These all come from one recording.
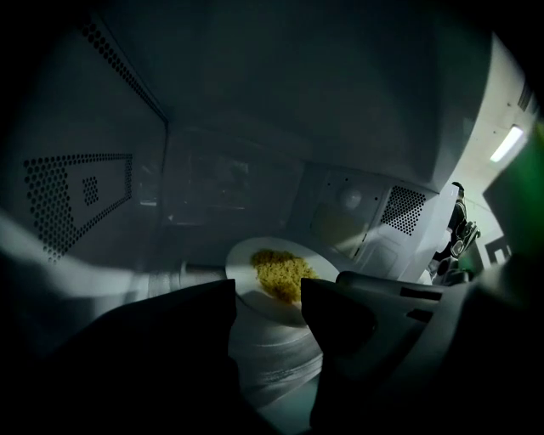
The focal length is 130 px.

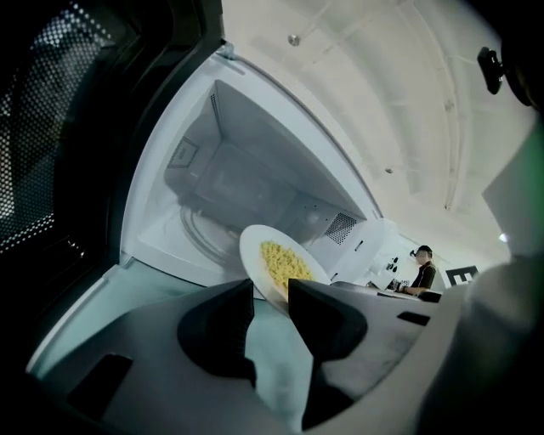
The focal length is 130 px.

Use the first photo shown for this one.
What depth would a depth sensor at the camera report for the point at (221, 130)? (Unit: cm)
~17.7cm.
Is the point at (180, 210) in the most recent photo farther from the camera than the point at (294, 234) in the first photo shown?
No.
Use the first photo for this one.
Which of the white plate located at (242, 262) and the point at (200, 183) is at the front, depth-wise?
The white plate located at (242, 262).
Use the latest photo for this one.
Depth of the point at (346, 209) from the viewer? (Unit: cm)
~23.0cm.
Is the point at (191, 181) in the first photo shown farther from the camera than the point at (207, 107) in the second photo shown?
Yes.
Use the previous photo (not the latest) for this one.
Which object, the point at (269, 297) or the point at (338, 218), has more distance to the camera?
The point at (338, 218).
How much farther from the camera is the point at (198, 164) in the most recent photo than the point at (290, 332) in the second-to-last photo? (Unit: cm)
19.7cm.
